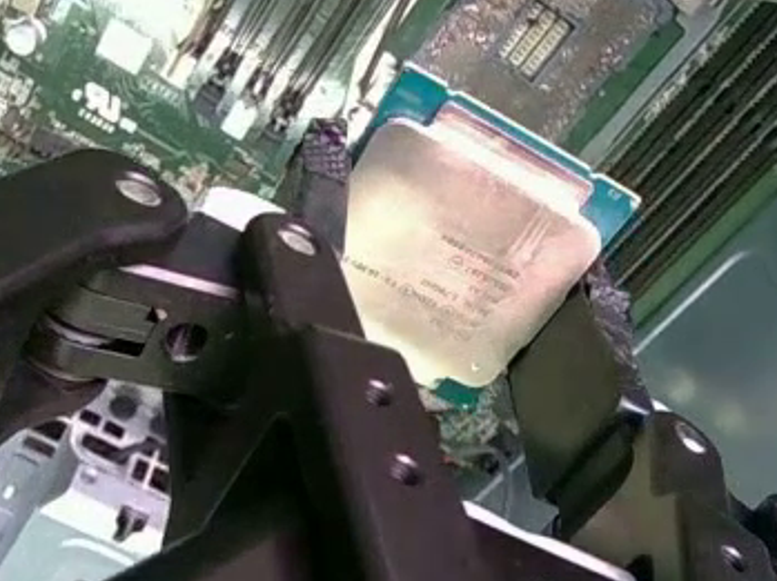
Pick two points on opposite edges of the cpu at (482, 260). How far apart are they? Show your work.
Actual size: about 4.2 cm
Endpoints: (348, 177), (557, 307)
Apparent size = sqrt((557 - 348)^2 + (307 - 177)^2) = 246 px
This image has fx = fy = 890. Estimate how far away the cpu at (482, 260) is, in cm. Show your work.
Distance = focal length * actual size / apparent size = 890 * 4.2 / 246 = 15.2 cm
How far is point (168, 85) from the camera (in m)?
0.26
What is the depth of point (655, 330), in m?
0.29
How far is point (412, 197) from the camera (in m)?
0.14
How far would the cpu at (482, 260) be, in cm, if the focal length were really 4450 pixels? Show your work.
Distance = focal length * actual size / apparent size = 4450 * 4.2 / 246 = 76.0 cm
